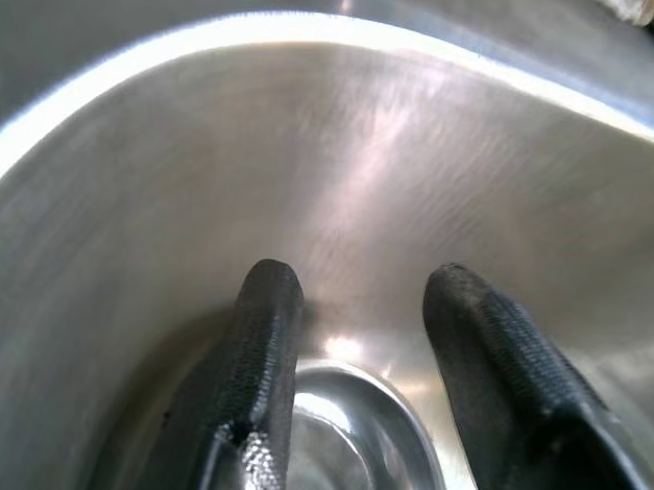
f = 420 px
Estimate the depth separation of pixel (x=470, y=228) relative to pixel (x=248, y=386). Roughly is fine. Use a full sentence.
How much farther pixel (x=470, y=228) is than pixel (x=248, y=386) from the camera: 124 millimetres.
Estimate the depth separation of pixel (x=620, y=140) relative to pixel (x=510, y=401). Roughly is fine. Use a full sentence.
How much farther pixel (x=620, y=140) is than pixel (x=510, y=401) from the camera: 101 millimetres.
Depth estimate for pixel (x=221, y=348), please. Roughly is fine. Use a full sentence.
The camera sees pixel (x=221, y=348) at a depth of 66 millimetres.
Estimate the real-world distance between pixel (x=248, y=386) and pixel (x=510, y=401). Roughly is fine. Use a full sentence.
A string stretched from pixel (x=248, y=386) to pixel (x=510, y=401) would measure 38 millimetres.
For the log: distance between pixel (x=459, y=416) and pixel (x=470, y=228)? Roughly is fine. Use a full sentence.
The direct distance between pixel (x=459, y=416) and pixel (x=470, y=228) works out to 119 millimetres.
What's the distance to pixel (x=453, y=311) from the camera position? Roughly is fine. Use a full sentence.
The z-distance from the camera to pixel (x=453, y=311) is 82 millimetres.
